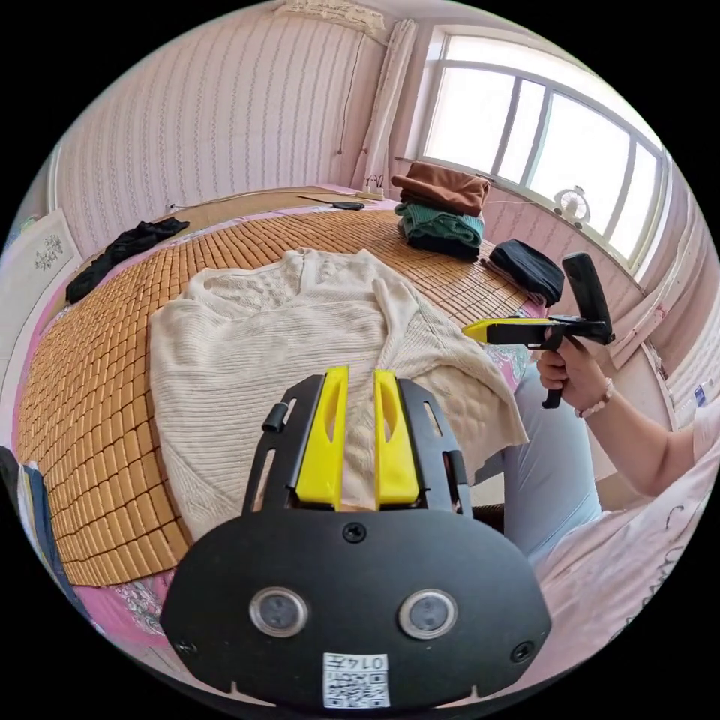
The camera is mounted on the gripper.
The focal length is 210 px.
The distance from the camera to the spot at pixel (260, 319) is 31cm.
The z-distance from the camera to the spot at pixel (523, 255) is 65cm.
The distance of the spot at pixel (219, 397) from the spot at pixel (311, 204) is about 125cm.
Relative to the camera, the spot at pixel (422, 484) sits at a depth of 6cm.
